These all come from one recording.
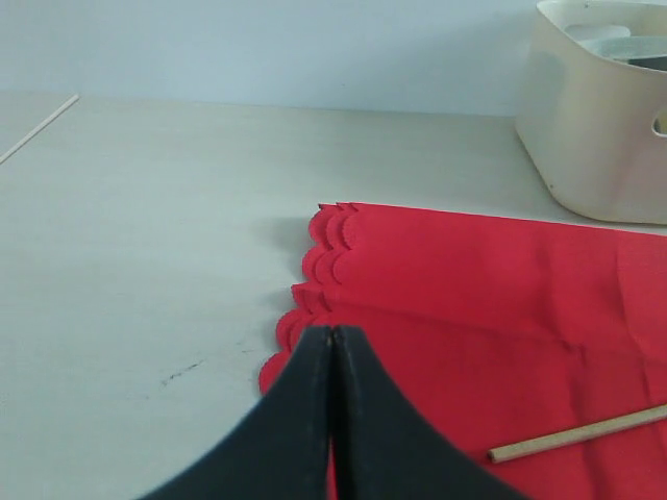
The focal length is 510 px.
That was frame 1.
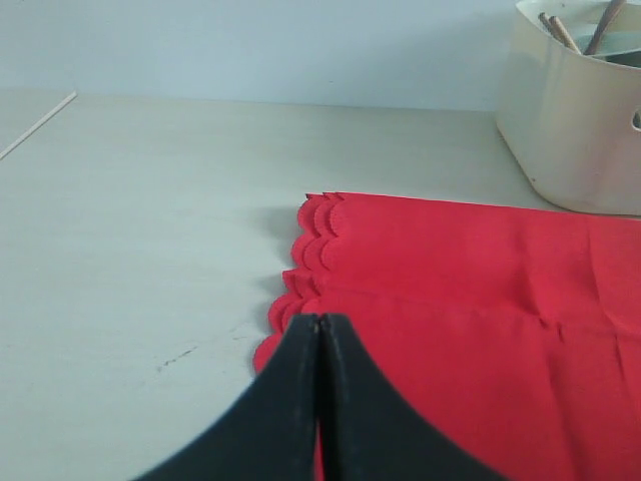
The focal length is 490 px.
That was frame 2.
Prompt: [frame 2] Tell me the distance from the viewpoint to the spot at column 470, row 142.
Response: 59.6 centimetres

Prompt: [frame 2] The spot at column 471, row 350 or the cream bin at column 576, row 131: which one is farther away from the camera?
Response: the cream bin at column 576, row 131

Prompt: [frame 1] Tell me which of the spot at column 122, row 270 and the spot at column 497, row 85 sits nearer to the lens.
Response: the spot at column 122, row 270

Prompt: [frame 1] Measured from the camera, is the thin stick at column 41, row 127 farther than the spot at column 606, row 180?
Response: yes

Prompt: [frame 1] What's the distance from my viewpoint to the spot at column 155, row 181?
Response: 52.7 centimetres

